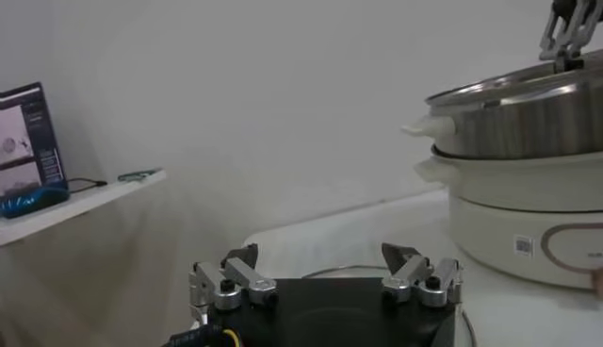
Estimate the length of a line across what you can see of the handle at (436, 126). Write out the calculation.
Physical span ≈ 6.5 cm
Edge pixels: (405, 125), (455, 128)
Span in the image = √((455 − 405)² + (128 − 125)²) = 50 px
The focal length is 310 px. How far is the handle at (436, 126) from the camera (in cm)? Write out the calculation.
Distance from the camera = focal length × physical span / span in the image = 310 × 6.5 / 50 = 40.3 cm
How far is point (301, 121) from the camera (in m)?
0.711
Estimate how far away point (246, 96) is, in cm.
71.2
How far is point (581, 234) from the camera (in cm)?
29.0
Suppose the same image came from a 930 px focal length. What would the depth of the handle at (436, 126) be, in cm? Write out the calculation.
Distance from the camera = focal length × physical span / span in the image = 930 × 6.5 / 50 = 120.9 cm
